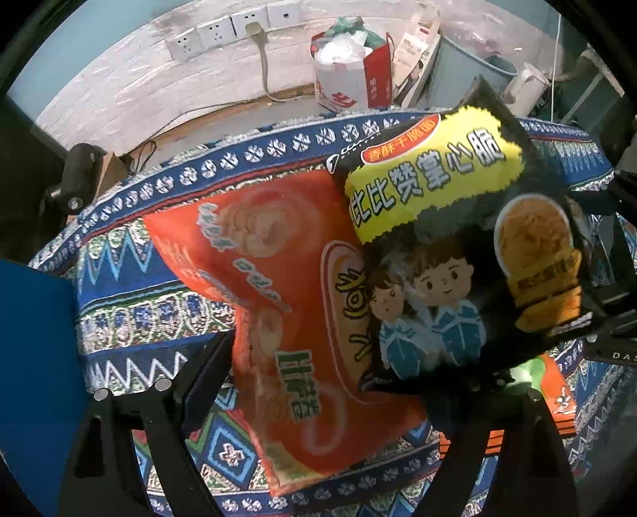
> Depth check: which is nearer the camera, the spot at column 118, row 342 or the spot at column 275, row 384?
spot at column 275, row 384
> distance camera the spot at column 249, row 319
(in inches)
3.2
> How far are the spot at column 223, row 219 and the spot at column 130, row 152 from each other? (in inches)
34.7
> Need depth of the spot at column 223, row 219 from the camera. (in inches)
2.7
